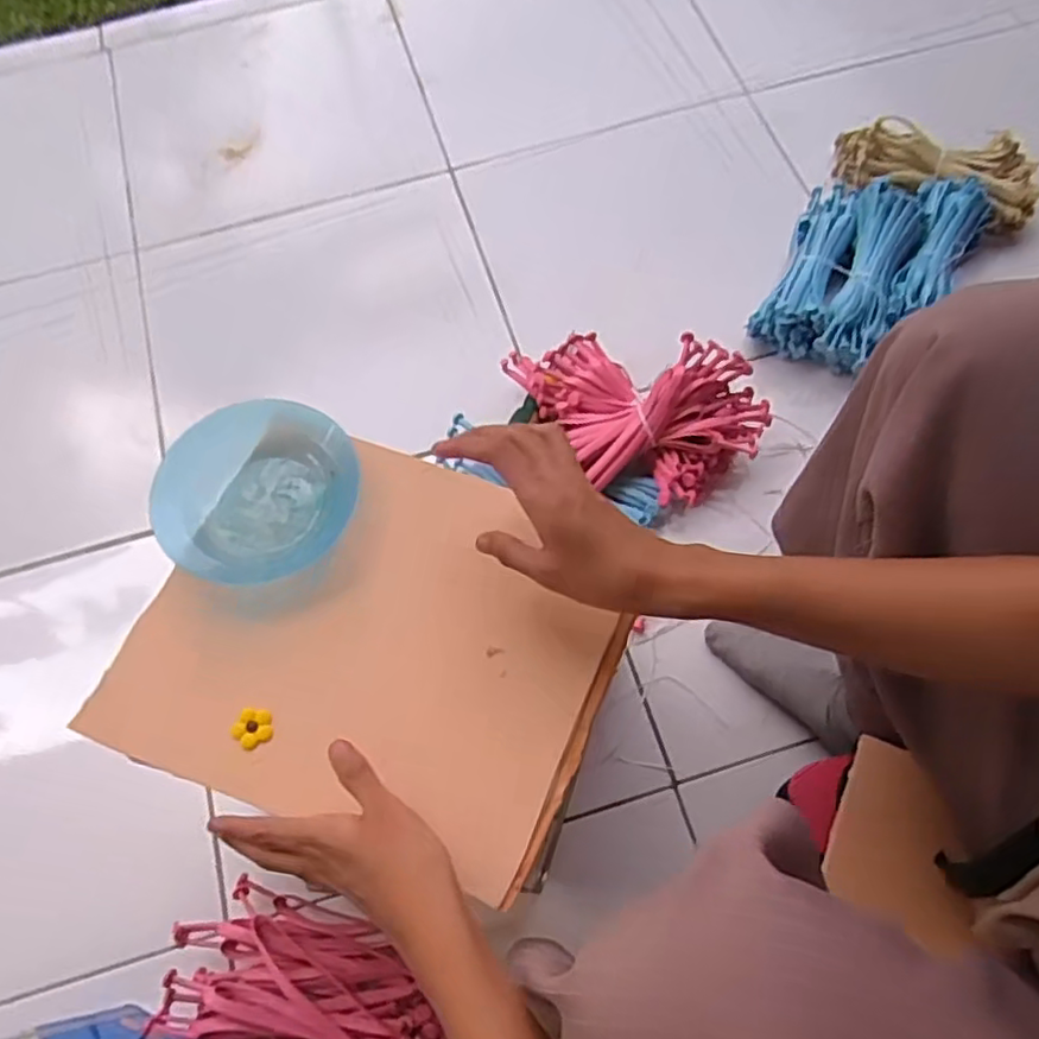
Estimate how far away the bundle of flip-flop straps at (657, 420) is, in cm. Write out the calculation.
Endpoints: (535, 416), (771, 416)
Real size ≈ 22.9 cm
Size in pixels = 771 - 535 = 236 px
Focal length ≈ 760 px
Distance from the camera = focal length * real size / size in pixels = 760 * 22.9 / 236 = 73.7 cm
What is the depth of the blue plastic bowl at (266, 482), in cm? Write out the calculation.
Endpoints: (149, 489), (360, 489)
Real size ≈ 13.5 cm
Size in pixels = 360 - 149 = 211 px
Distance from the camera = focal length * real size / size in pixels = 760 * 13.5 / 211 = 48.6 cm
